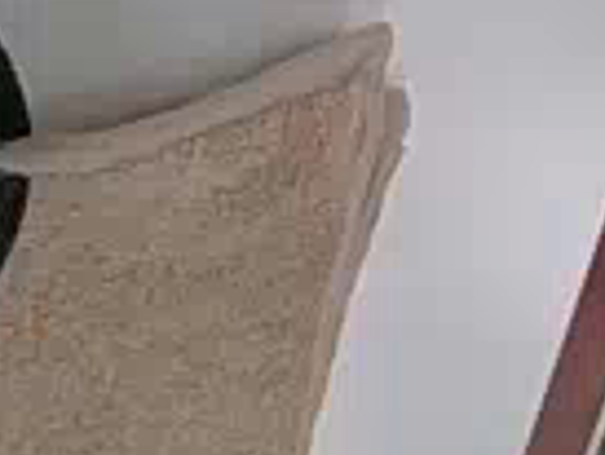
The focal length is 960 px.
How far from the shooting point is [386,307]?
0.39 metres

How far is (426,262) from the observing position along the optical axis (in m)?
0.39

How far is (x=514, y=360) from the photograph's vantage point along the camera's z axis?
0.48m

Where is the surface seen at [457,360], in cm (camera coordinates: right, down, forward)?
(7.1, 6.0, 44.2)

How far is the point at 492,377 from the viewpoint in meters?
0.47

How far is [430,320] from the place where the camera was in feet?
1.36

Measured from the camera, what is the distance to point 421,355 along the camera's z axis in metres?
0.42

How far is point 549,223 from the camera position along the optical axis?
446mm

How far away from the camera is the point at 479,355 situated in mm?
456

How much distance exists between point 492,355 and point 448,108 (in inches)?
6.05

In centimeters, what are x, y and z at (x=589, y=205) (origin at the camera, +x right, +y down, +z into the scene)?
(14.2, -1.1, 46.5)

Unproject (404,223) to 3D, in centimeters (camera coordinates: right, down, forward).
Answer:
(4.0, -0.2, 37.0)

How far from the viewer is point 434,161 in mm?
369
